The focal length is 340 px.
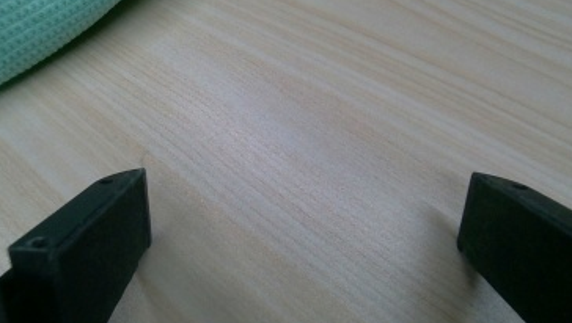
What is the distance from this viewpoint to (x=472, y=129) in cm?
12.0

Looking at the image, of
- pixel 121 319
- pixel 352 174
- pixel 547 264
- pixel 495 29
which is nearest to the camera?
pixel 547 264

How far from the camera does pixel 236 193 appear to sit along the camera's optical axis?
0.106m

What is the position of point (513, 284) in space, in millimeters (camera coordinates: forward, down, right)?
(71, 25, 46)

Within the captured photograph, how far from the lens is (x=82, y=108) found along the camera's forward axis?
118mm

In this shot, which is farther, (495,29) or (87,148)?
(495,29)

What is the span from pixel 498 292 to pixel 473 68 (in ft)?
0.294

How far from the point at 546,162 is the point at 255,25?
11.5 centimetres

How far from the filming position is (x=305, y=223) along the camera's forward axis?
4.04 inches

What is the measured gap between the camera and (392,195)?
0.354 feet

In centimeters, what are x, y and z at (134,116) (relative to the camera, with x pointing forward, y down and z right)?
(11.7, -1.6, -5.3)

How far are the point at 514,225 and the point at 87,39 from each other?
0.154 metres

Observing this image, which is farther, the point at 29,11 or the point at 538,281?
the point at 29,11

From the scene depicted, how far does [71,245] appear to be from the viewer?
5.4cm

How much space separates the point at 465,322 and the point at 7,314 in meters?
0.101

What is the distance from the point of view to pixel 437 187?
110 mm

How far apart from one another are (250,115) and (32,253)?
0.263 ft

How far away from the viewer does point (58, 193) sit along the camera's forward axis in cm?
10.4

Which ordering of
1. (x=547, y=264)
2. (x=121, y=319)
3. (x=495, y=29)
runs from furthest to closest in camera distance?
(x=495, y=29)
(x=121, y=319)
(x=547, y=264)

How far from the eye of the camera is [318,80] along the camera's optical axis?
0.127m

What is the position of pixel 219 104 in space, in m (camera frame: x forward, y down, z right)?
(0.121, -0.021, -0.024)

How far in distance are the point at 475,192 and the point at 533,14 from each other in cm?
11.4
